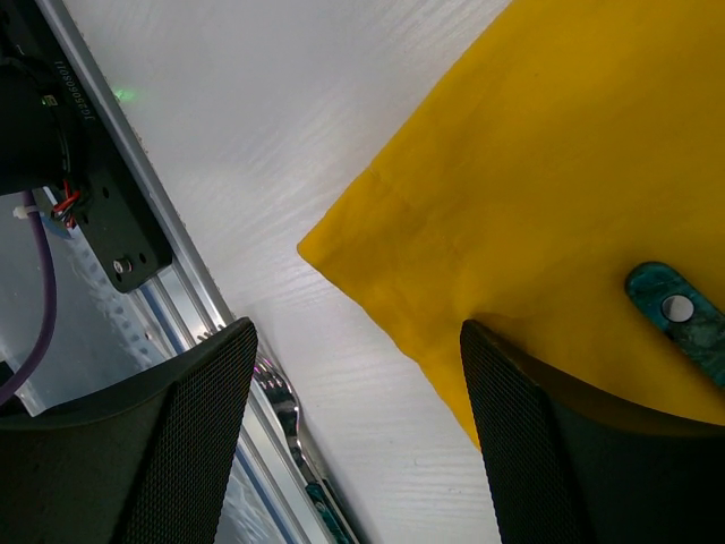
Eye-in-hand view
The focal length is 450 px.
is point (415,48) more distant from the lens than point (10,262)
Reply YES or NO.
NO

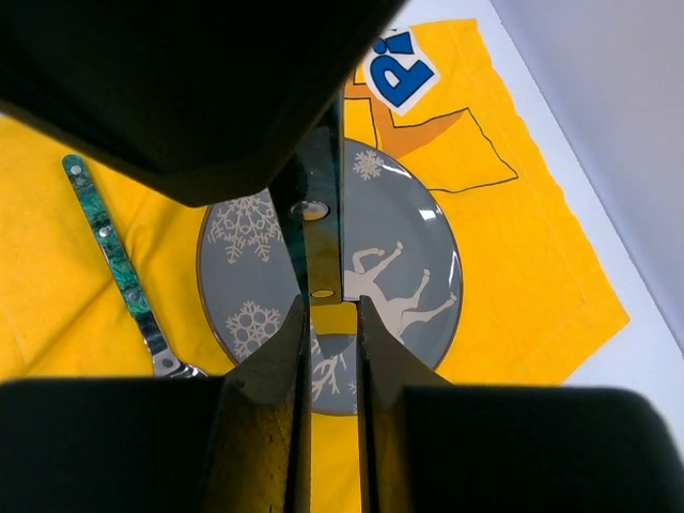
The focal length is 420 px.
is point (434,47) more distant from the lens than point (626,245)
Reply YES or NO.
NO

